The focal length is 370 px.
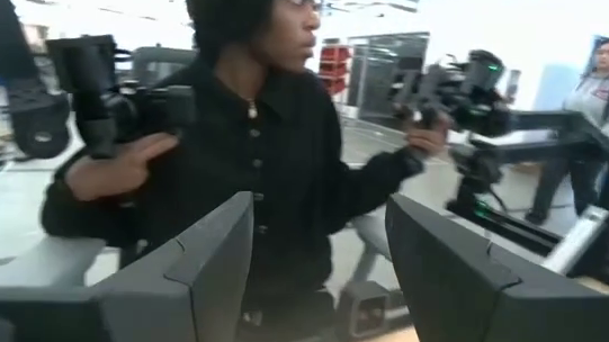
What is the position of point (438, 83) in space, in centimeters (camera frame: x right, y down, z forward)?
(23.5, -15.4, 65.0)

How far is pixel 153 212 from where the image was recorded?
23.63 inches

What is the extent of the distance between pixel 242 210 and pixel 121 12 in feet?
15.695

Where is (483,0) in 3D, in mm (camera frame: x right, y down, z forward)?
(2392, -2285, 4944)

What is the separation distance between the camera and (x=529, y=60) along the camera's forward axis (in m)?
4.897

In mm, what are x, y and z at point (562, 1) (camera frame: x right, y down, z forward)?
(3202, -2108, 4620)

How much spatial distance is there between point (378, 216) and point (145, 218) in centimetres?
52.6

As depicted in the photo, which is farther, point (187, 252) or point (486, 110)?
point (486, 110)

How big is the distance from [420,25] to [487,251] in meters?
5.729

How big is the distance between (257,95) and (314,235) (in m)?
0.310

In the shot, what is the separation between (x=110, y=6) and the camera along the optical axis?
3.968 m

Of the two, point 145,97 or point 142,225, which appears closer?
point 145,97

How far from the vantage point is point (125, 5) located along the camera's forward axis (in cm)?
401.3

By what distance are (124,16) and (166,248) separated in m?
4.789

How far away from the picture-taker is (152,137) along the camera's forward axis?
46.0 cm

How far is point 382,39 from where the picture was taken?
5152 mm

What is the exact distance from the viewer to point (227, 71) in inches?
22.99

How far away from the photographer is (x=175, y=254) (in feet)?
0.221

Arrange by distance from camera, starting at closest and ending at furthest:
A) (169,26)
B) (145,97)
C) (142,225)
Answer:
(145,97) → (142,225) → (169,26)

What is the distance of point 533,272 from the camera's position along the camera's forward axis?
6.5 cm

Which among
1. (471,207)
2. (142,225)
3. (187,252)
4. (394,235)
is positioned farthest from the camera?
(471,207)

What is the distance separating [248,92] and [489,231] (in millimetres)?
591

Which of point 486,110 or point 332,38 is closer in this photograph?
point 486,110
